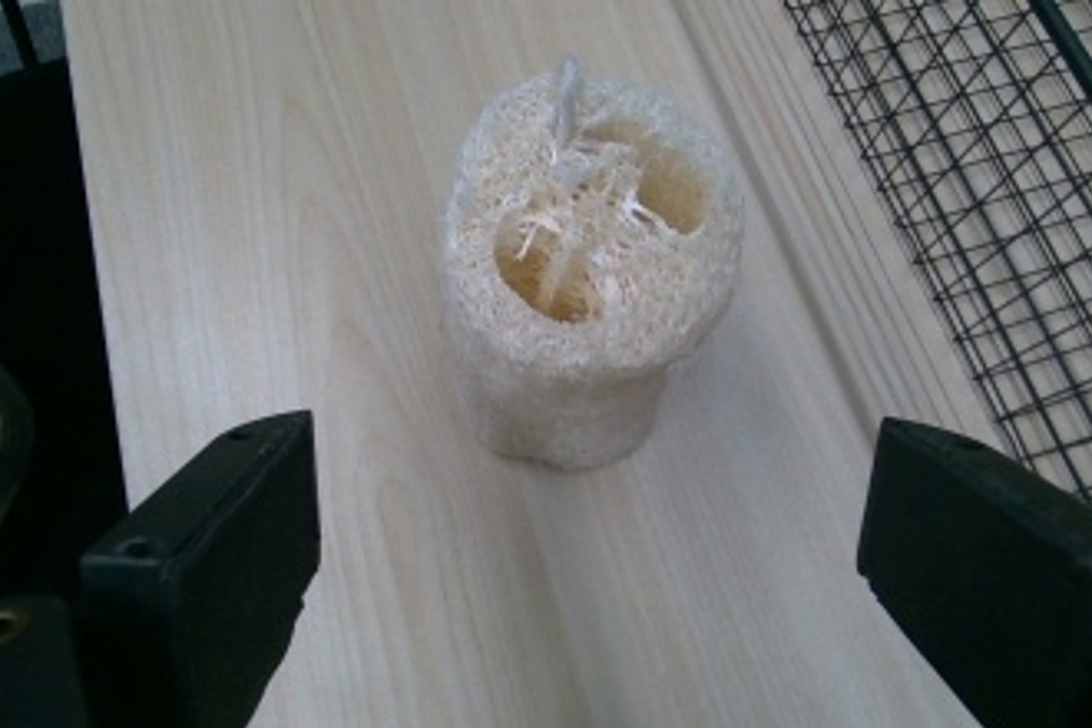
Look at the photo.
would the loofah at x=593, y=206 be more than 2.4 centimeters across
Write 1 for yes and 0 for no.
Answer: 1
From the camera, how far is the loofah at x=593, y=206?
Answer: 13.9 centimeters
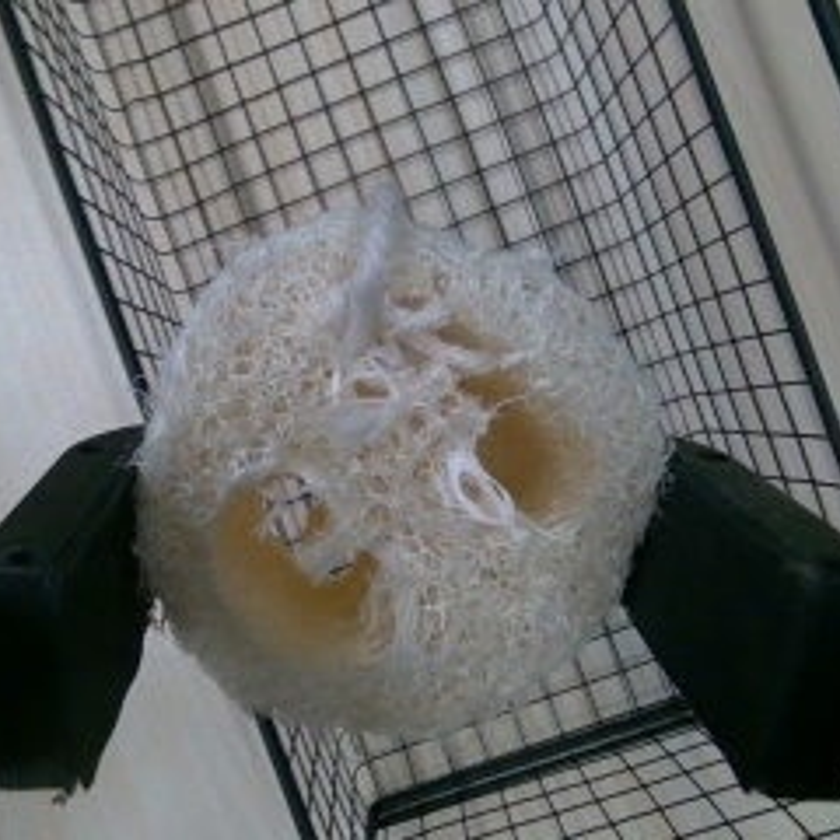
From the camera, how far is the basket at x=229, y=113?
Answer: 25.5 centimeters
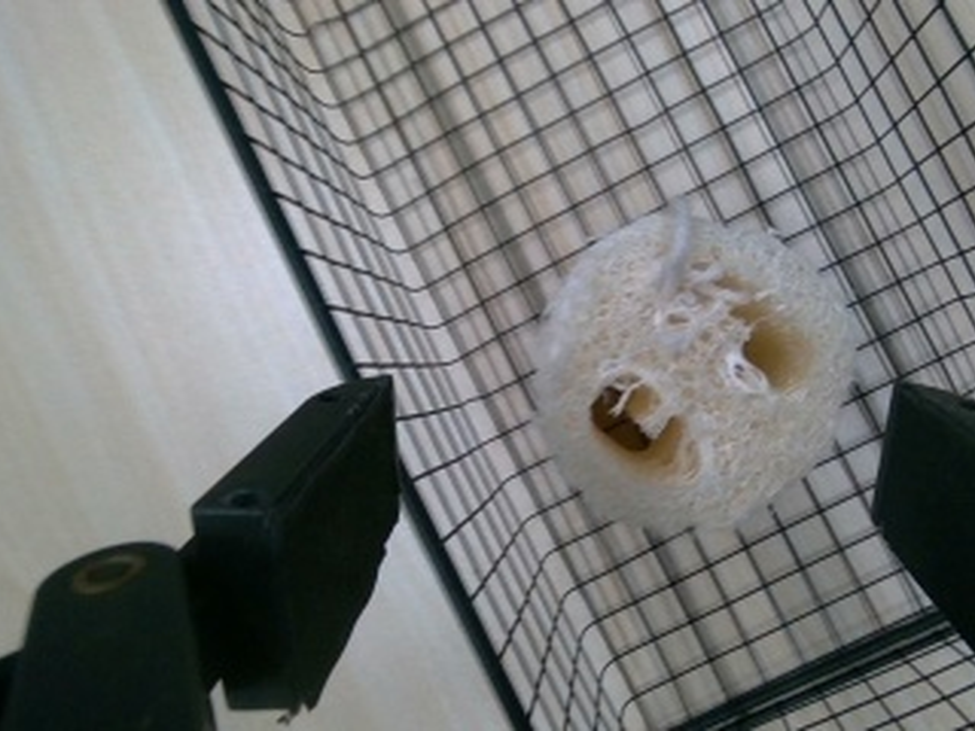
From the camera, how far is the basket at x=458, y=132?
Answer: 21.1 centimeters
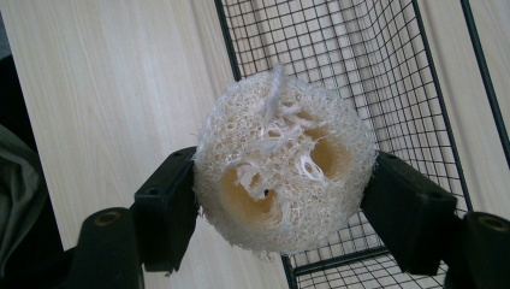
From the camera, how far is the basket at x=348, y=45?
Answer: 27.5 centimeters
